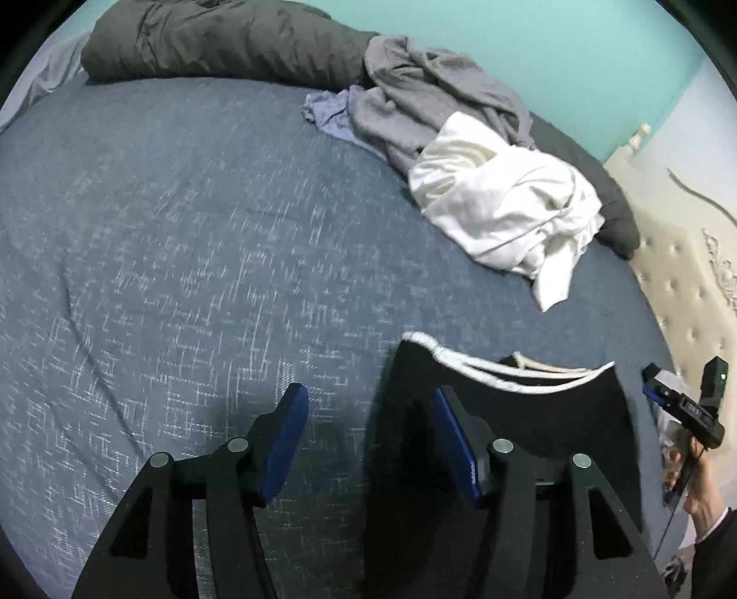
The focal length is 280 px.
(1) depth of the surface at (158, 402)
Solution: approx. 11.7 cm
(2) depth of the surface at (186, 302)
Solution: approx. 15.2 cm
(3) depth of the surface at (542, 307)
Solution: approx. 33.1 cm
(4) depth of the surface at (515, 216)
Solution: approx. 27.0 cm
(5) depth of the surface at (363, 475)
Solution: approx. 14.5 cm
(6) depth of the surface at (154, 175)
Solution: approx. 18.4 cm
